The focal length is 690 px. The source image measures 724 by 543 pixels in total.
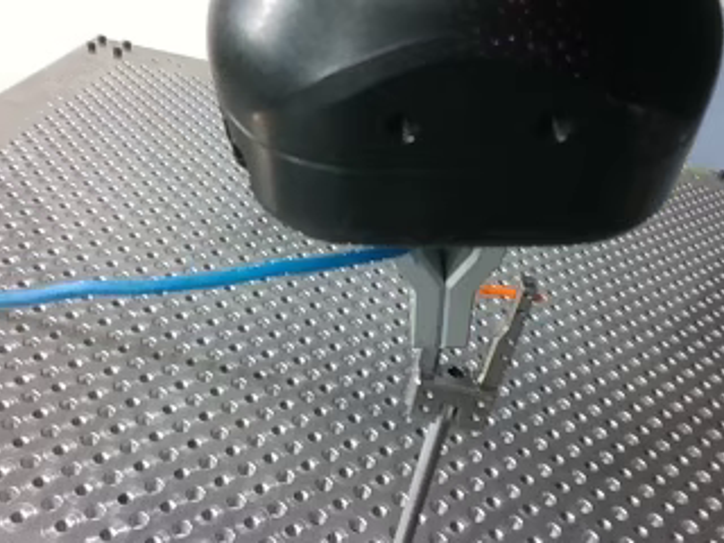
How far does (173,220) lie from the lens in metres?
0.54

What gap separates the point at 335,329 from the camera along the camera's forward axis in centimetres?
46.7

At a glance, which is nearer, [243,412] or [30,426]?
[30,426]

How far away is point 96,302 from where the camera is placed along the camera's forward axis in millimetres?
444

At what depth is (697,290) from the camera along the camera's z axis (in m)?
0.59

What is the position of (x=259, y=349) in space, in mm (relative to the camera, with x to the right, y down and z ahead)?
(-64, 49, 432)

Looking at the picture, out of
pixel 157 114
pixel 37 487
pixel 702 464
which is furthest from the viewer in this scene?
pixel 157 114

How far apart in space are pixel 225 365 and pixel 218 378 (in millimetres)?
13

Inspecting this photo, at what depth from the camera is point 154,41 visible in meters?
0.91

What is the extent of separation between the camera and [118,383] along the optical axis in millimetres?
390

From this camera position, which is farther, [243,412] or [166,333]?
[166,333]

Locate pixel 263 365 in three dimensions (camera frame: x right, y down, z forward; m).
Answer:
(-0.060, 0.057, 0.421)

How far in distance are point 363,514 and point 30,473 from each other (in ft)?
0.52

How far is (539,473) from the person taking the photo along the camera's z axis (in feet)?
1.26

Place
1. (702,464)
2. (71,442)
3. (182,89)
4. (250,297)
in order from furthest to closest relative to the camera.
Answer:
(182,89) > (250,297) > (702,464) > (71,442)

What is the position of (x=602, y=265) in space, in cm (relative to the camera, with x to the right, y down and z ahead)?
(21.4, -0.5, 60.5)

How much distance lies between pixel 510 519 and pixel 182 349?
21.6cm

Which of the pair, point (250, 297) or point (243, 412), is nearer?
point (243, 412)

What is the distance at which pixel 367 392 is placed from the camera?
1.364ft

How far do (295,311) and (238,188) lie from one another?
17.2 centimetres

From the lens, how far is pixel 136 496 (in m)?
0.33

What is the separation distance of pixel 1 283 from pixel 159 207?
0.471 ft

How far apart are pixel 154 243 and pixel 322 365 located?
17.1cm
